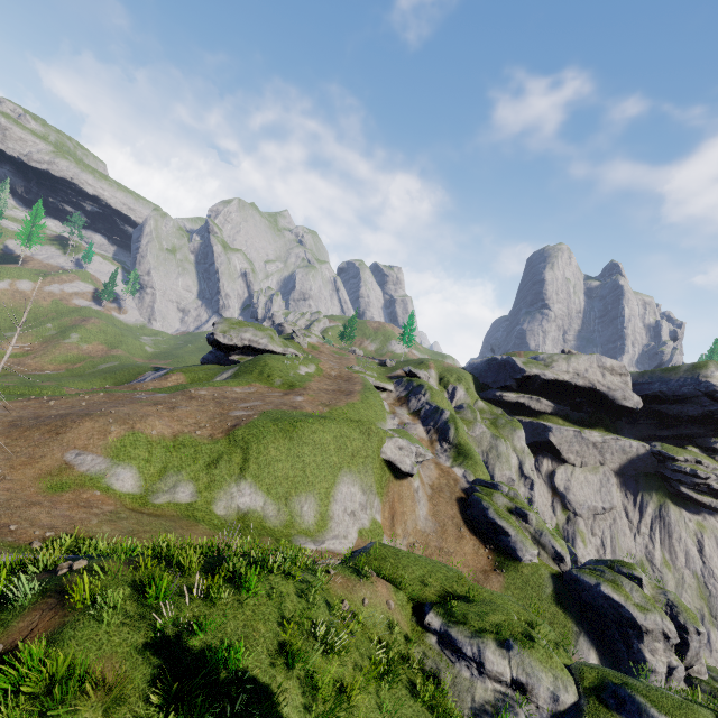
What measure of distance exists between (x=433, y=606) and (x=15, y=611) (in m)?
12.6

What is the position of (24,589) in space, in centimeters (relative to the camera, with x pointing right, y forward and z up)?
(-795, 852, -547)

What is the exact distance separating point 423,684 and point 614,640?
18057 mm

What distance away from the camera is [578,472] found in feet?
181

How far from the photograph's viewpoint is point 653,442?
187ft

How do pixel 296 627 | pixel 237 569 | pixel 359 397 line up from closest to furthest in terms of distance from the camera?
pixel 296 627 → pixel 237 569 → pixel 359 397

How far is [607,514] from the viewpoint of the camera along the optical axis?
53062 mm

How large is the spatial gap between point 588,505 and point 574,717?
50.0 m

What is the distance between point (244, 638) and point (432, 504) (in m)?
24.0

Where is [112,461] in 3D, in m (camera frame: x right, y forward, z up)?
(-13.40, 19.53, -5.58)

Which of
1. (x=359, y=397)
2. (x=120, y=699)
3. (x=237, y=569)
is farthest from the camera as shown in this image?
(x=359, y=397)

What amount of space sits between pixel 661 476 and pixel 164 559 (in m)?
70.1

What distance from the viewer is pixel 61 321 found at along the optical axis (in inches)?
2940

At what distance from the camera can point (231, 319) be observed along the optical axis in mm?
55156

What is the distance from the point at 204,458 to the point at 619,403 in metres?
62.6

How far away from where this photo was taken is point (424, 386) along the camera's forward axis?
51406 millimetres

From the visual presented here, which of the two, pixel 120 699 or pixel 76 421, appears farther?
pixel 76 421

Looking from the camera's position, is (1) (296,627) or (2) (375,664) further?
(2) (375,664)

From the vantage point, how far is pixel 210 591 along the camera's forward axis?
9.19m

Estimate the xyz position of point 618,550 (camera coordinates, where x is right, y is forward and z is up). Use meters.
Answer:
(36.62, 50.62, -26.97)

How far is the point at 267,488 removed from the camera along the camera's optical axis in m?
22.4

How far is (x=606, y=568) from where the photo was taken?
78.8 feet
